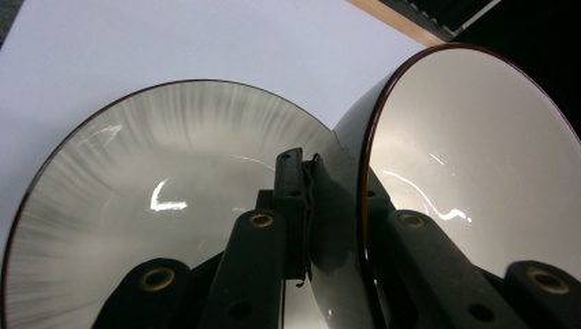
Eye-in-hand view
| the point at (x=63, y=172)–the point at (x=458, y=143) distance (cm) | 17.7 |
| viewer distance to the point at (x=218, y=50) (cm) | 21.9 |
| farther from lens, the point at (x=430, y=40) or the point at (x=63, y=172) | point at (x=430, y=40) |
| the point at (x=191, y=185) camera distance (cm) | 16.0 |
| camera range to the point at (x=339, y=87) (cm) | 28.0 |
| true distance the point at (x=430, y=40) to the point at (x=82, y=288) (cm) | 58.6 |
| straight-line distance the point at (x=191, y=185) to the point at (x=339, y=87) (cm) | 17.7 |
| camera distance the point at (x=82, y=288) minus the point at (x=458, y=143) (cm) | -3.4 |
